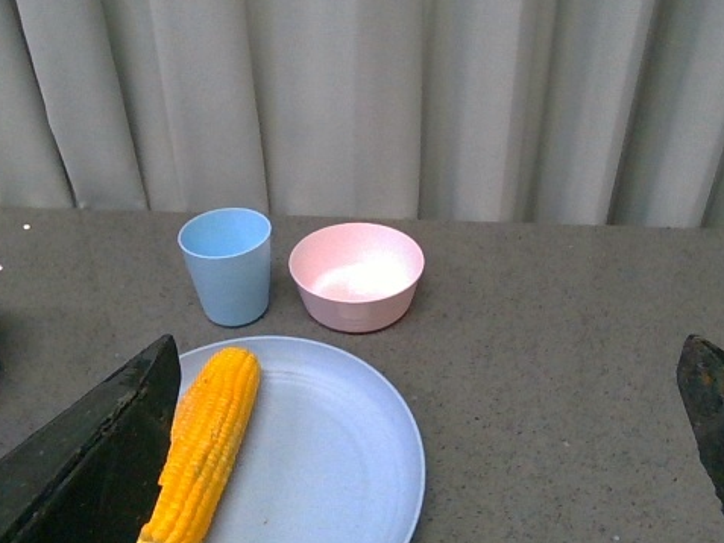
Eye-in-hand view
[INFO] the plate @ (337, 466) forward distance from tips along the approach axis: 18.7cm.
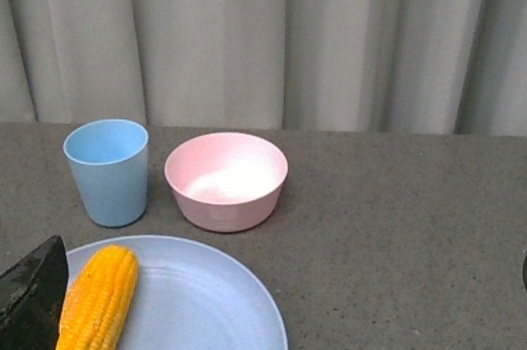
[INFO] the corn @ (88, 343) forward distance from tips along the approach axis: 16.7cm.
